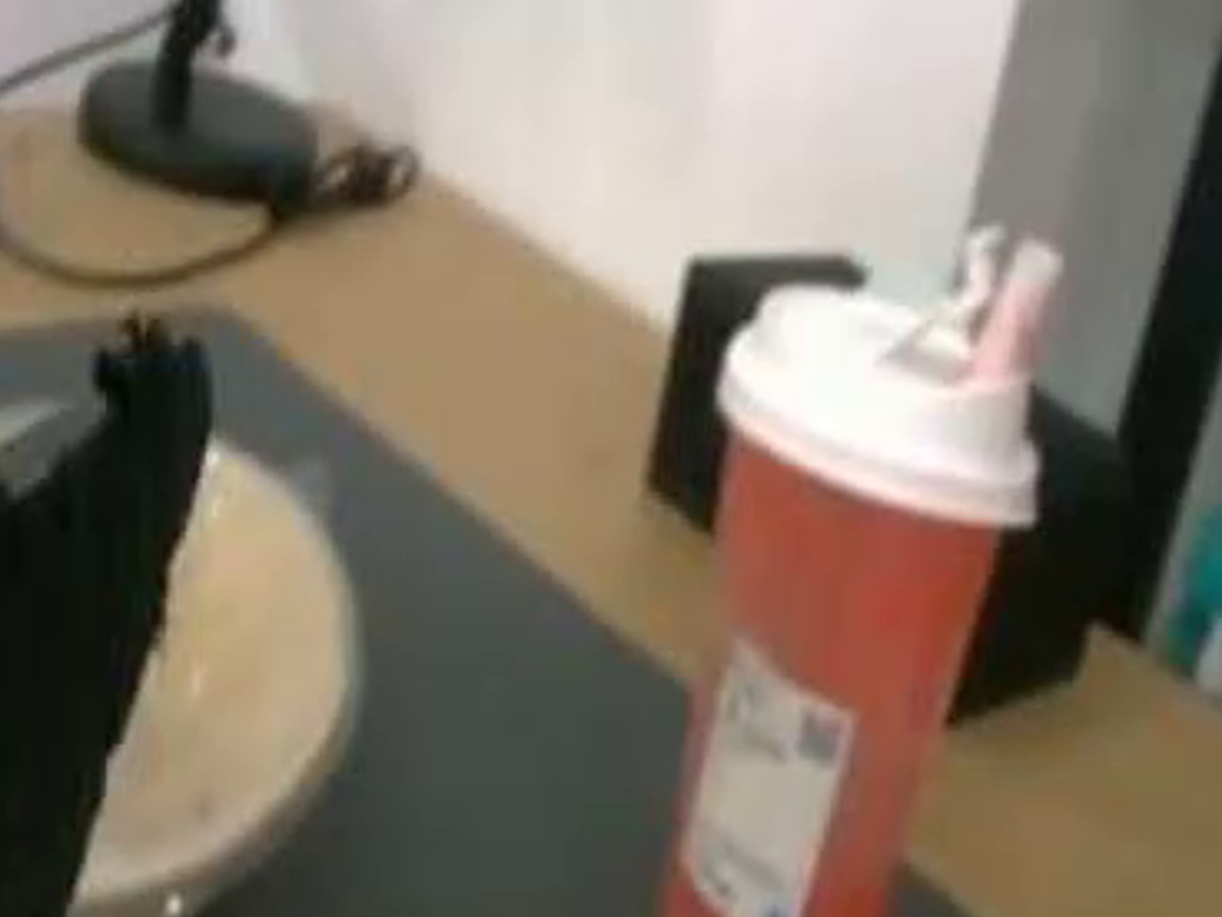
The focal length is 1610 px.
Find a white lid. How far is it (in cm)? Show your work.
Pixel: (861, 387)
Edge pixels: (728, 349), (1030, 450)
Size in pixels = √((1030 - 728)² + (450 - 349)²) = 318 px
Real size ≈ 8.4 cm
Distance from the camera = focal length · real size / size in pixels = 1610 · 8.4 / 318 = 42.5 cm
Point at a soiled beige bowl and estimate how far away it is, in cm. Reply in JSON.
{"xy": [263, 619], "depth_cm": 53.3}
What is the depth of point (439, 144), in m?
1.162
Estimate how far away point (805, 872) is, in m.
0.435
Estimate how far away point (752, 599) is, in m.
0.425
